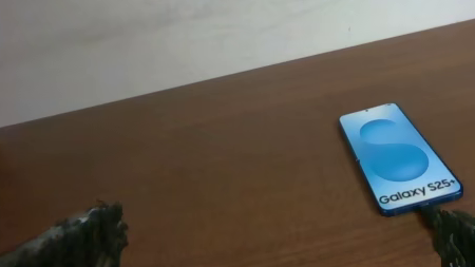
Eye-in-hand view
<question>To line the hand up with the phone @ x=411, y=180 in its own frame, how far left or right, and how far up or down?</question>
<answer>Right: 0.11 metres / down: 0.13 metres.</answer>
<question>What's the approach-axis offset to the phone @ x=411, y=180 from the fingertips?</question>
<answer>Approximately 0.18 metres.</answer>
